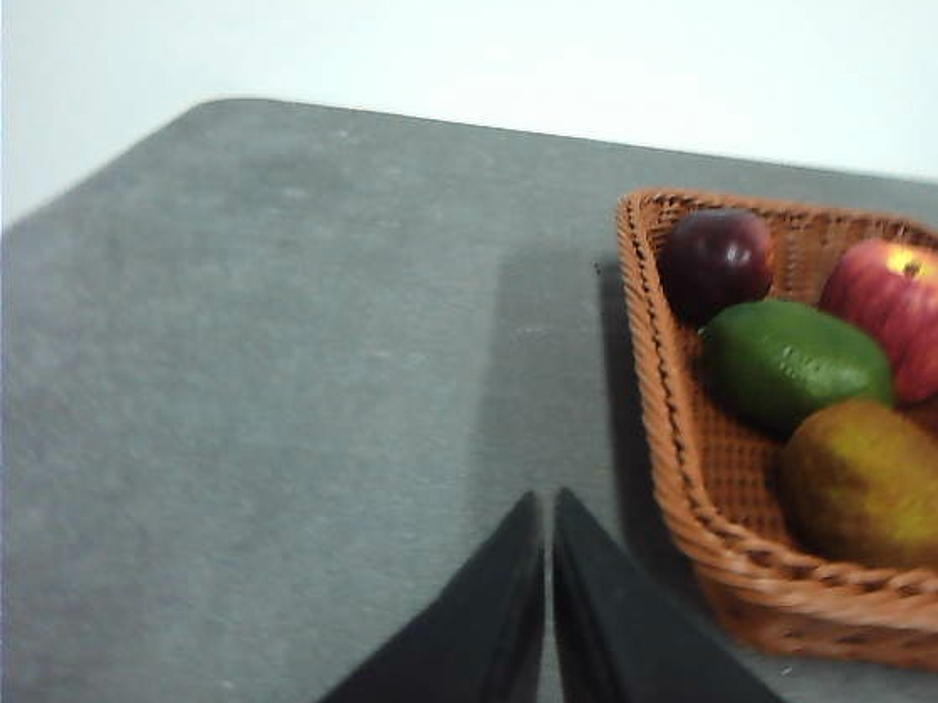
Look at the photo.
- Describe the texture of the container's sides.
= woven, like wicker
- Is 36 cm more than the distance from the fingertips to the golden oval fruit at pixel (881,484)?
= Yep.
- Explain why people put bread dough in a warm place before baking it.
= Warmth helps the yeast make gas, so the dough rises.
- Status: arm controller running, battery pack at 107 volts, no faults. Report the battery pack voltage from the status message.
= The battery pack is at 107 volts.
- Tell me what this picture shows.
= A brown woven basket of fruit sits on a grey surface, with the dark tips of a gripper at the bottom of the view.
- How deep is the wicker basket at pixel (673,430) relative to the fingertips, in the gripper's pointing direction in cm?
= 11.9
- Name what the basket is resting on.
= a grey surface
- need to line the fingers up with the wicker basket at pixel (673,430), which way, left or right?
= right
